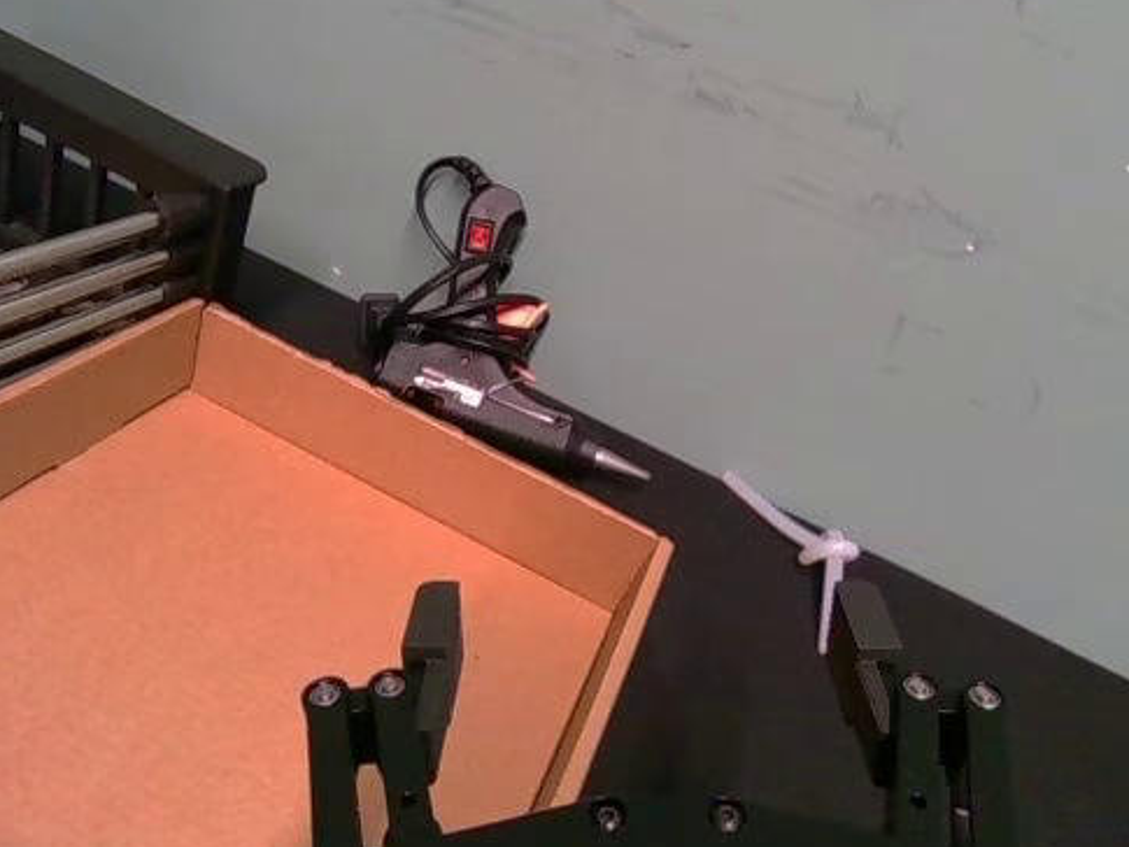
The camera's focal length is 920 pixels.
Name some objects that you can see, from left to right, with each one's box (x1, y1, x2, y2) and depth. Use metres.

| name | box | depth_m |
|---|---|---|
| black glue gun | [358, 156, 649, 479] | 0.391 |
| white zip tie | [722, 470, 861, 656] | 0.387 |

